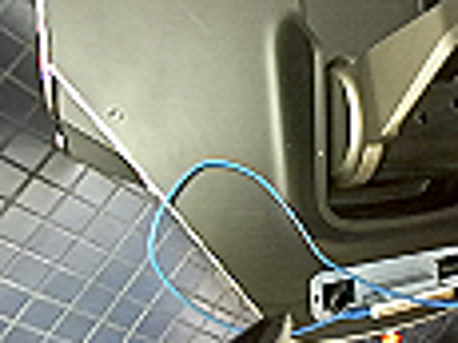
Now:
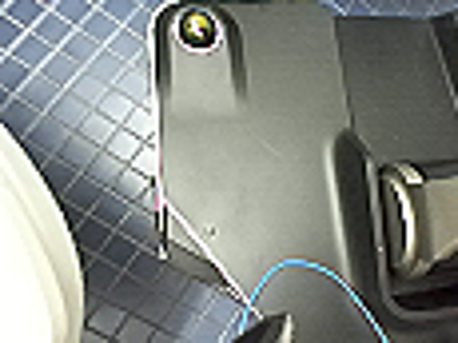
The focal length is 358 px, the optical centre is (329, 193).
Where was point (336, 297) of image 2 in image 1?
[264, 204]
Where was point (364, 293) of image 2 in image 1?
[297, 204]
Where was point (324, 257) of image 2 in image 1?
[254, 160]
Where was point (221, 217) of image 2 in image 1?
[130, 98]
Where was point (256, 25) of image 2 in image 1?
out of view
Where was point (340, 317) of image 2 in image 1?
[269, 223]
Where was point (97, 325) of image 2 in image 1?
out of view
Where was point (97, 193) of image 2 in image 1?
out of view
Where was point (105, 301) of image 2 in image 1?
out of view
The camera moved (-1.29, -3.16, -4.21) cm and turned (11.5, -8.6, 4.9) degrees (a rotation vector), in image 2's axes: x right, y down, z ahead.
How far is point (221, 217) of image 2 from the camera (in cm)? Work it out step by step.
Same point in image 1: (130, 98)
Lens distortion: small
Without the rotation = (130, 98) rotated by (-11.5, 8.6, -4.9) degrees = (196, 189)
Disparity in y = 189 - 217 = -28 px
Pixels from centre = 189 - 193 = -4 px
Depth = (focal length × move down - pixels from centre × move ahead) / disparity = (358 × (-3.16) - (-4) × (-4.21)) / (-28) = (-1131.28 - 16.84) / (-28) = -1148.12 / (-28) = 41.0 cm
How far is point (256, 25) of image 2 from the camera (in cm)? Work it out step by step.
Same point in image 1: out of view, so can't triangulate
Depth by eye ≈ 45.4 cm
